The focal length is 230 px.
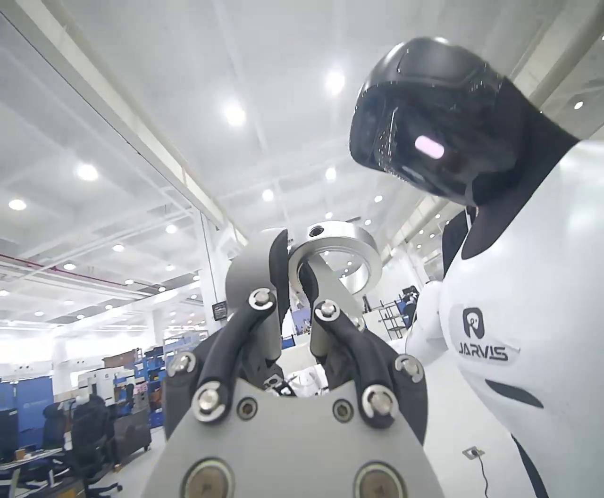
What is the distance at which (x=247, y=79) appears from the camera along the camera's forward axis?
12.311 ft

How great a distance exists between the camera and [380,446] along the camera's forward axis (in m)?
0.052

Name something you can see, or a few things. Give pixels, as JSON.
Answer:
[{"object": "large silver metal ring", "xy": [337, 246]}]

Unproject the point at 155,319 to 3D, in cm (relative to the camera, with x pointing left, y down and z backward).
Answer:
(455.8, 219.9, -722.1)

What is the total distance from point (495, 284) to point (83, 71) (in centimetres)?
450.1

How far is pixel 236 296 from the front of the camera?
9.4 cm

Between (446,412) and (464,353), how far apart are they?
281.9 cm

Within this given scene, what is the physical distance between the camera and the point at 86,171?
4122 millimetres

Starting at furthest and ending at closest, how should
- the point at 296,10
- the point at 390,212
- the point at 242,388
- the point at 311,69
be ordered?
the point at 390,212, the point at 311,69, the point at 296,10, the point at 242,388

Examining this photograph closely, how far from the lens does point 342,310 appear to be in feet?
0.301

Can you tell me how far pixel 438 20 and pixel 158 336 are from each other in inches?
396.01

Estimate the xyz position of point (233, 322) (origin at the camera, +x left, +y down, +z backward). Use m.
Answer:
(0.022, 0.025, -0.080)

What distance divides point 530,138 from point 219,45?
447.6 cm

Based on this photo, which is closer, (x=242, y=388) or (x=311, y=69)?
(x=242, y=388)

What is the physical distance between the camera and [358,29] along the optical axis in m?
3.445

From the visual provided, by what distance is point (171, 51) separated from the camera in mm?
3133

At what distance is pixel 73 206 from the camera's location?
15.349 feet

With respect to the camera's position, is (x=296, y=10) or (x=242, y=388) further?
(x=296, y=10)
